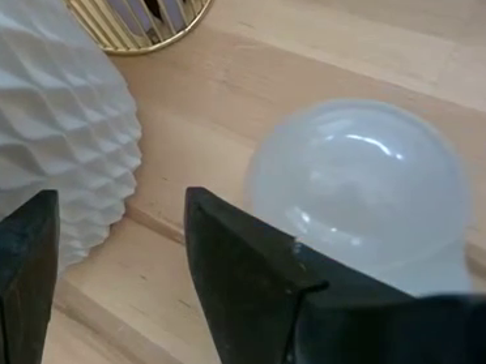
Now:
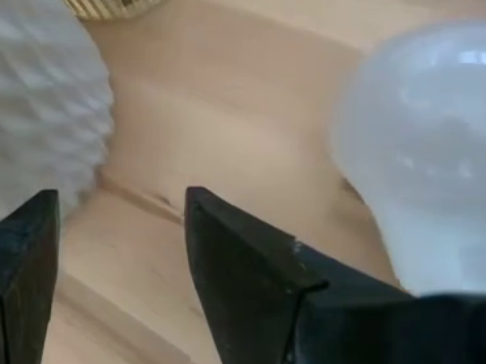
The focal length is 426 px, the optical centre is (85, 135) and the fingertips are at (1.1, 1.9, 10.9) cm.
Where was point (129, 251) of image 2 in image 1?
[152, 277]
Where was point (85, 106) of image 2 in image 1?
[115, 142]
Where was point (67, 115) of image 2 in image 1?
[100, 153]
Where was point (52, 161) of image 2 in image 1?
[86, 197]
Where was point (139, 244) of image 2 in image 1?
[165, 273]
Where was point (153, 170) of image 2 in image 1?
[179, 200]
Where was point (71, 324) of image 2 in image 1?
[93, 346]
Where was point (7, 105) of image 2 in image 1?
[46, 147]
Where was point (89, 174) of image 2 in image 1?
[118, 207]
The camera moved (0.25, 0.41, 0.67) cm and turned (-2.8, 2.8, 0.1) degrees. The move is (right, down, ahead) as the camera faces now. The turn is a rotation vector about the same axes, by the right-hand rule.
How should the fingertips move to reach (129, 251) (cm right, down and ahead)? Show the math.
Match in image 1: (152, 277)
Lens distortion: small
With the camera's turn undone = (152, 277) rotated by (2.8, -2.8, -0.1) degrees = (130, 253)
Disparity in y = 253 - 251 = 2 px, too small to triangulate
Depth ~ 17.6 cm
Right of the camera = (x - centre x) * depth / focal length = (129 - 85) * 17.6 / 426 = 1.8 cm
Down from the camera = (y - centre y) * depth / focal length = (251 - 135) * 17.6 / 426 = 4.8 cm
Offset = (right, down, depth) - fingertips = (1.8, 4.8, 17.6) - (1.1, 1.9, 10.9) = (0.7, 2.9, 6.7) cm
Is that point where the fingertips would close? no
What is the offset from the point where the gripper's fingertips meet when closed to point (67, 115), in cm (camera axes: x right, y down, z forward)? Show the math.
Match in image 1: (100, 153)
Lens distortion: small, but the parallax is too slight for a reliable depth
Depth ~ 13.8 cm
Right of the camera = (x - centre x) * depth / focal length = (67 - 85) * 13.8 / 426 = -0.6 cm
Down from the camera = (y - centre y) * depth / focal length = (115 - 135) * 13.8 / 426 = -0.6 cm
Offset = (right, down, depth) - fingertips = (-0.6, -0.6, 13.8) - (1.1, 1.9, 10.9) = (-1.7, -2.5, 2.9) cm
Is that point where the fingertips would close? no
